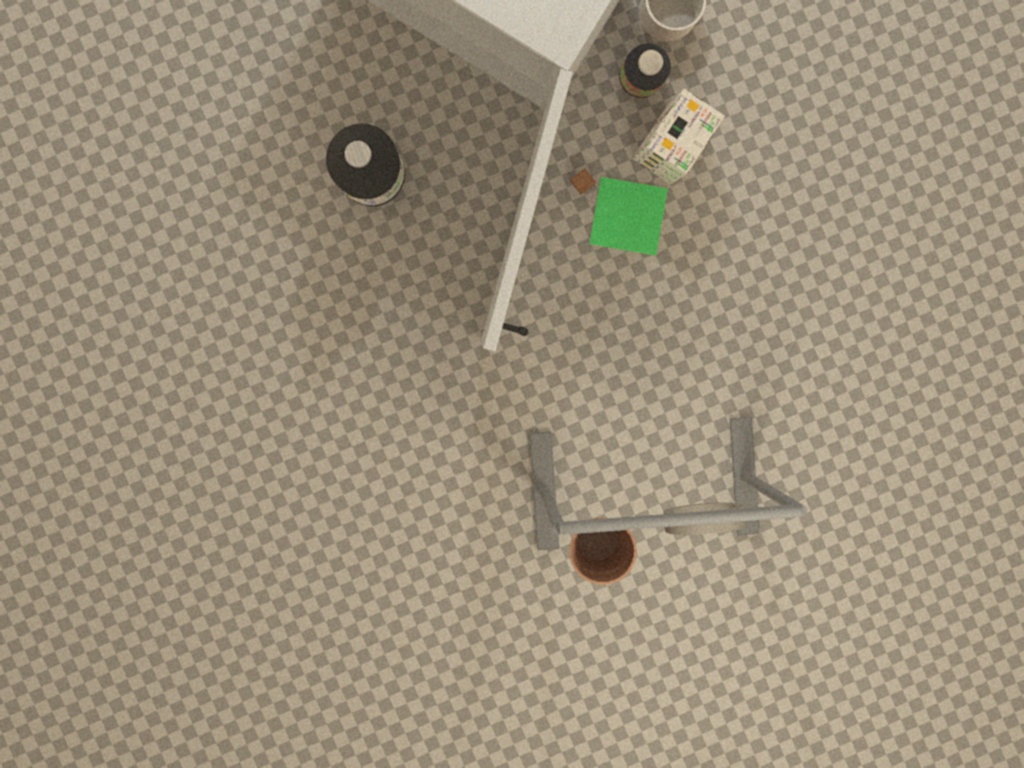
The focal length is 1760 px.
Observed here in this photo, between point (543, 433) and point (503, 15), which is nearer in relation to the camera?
point (503, 15)

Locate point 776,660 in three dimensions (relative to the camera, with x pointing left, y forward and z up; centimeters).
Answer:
(-36.4, 241.3, -38.0)

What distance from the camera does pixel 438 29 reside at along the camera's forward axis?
92.46 inches

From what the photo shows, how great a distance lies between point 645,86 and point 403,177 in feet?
1.120

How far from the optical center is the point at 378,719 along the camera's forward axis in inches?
94.64

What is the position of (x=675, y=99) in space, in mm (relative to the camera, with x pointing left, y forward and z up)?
(-208, 2233, 362)

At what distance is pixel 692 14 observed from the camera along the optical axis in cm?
236.8

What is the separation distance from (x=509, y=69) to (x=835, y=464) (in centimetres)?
69.6

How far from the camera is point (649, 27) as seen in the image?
2333mm

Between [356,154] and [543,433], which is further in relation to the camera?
[543,433]

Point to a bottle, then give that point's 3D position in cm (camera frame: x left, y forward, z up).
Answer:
(365, 164), at (17.2, 206.6, 25.8)

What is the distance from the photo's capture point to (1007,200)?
2.393 metres

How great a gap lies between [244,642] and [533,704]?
404mm

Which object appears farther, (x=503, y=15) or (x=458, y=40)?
(x=458, y=40)

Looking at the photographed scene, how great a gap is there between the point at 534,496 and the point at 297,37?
0.697 metres

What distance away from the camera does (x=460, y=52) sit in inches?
92.54

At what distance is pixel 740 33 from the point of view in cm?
237.5

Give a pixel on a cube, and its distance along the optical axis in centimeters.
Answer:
(583,181), 235.4 centimeters

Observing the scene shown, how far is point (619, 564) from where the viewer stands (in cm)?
204.6
